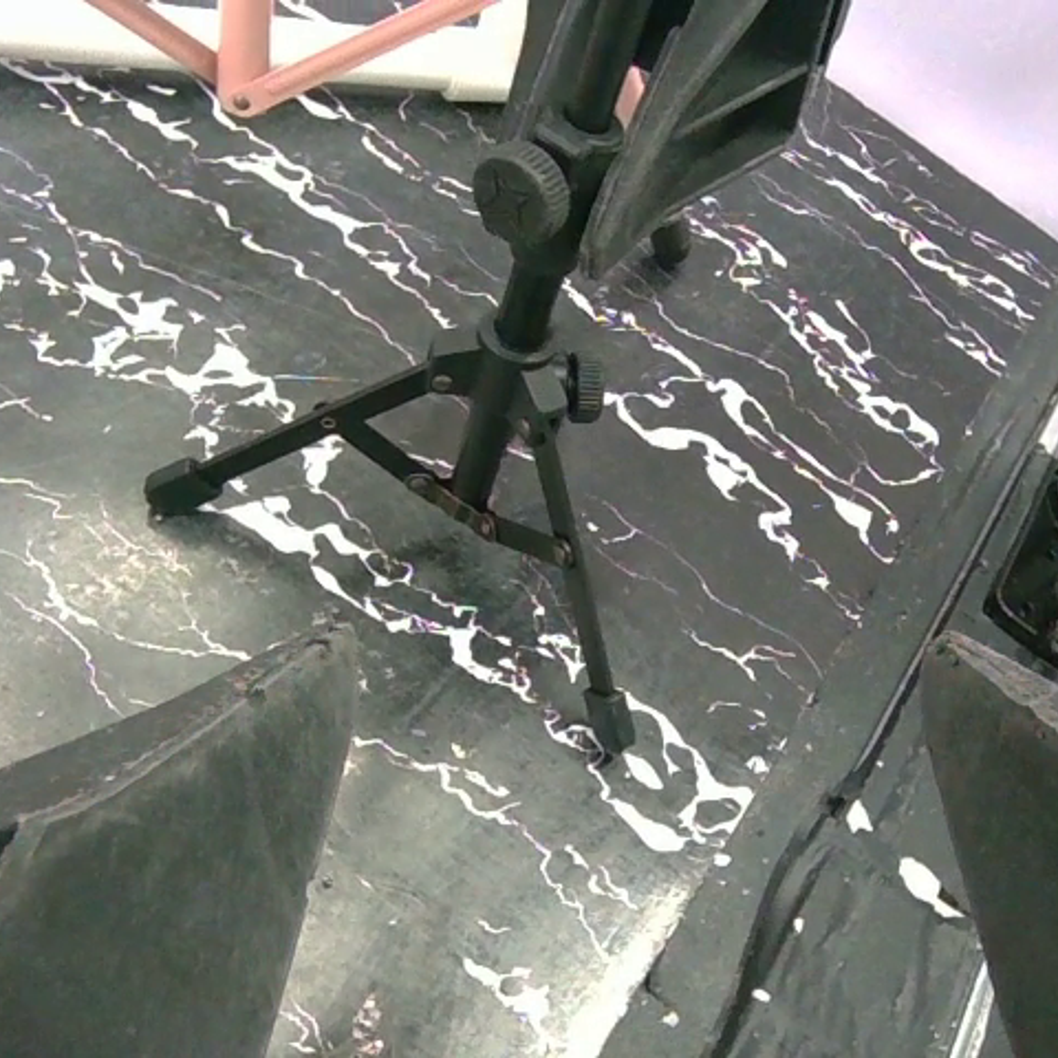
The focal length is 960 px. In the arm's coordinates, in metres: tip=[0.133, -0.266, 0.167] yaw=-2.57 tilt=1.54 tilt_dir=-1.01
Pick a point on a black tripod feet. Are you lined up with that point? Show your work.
Black tripod feet: pixel (177, 490)
Where the gripper would land if lowered straight down: (443, 923)
Error right in the picture: about -0.101 m
Error up in the picture: about 0.116 m
Picture right, in the arm's axes = (cos(yaw), sin(yaw)) = (cos(-2.57), sin(-2.57)) = (-0.841, -0.541)
Picture up, in the arm's axes = (-sin(yaw), cos(yaw)) = (0.541, -0.841)
Move = error right * picture right + error up * picture up = -0.101 * (-0.841, -0.541) + 0.116 * (0.541, -0.841) = (0.148, -0.043) m
Target = tip + move = (0.133, -0.266) + (0.148, -0.043) = (0.281, -0.309) m
Length of the move = sqrt(0.148^2 + (-0.043)^2) = 0.154 m
Lined up (within 0.02 m)? 0.154 >= 0.02, so no
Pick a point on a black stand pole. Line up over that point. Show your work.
Black stand pole: pixel (527, 384)
Where the gripper would land if lowered straight down: (443, 923)
Error right in the picture: about -0.009 m, after correcting for the viewing angle (in raw pixels, the point is right of the landing spot)
Error up in the picture: about 0.120 m
Picture right, in the arm's axes = (cos(yaw), sin(yaw)) = (cos(-2.57), sin(-2.57)) = (-0.841, -0.541)
Picture up, in the arm's axes = (-sin(yaw), cos(yaw)) = (0.541, -0.841)
Move = error right * picture right + error up * picture up = -0.009 * (-0.841, -0.541) + 0.120 * (0.541, -0.841) = (0.072, -0.096) m
Target = tip + move = (0.133, -0.266) + (0.072, -0.096) = (0.205, -0.362) m
Length of the move = sqrt(0.072^2 + (-0.096)^2) = 0.120 m
Lined up already (within 0.02 m)? 0.120 >= 0.02, so no
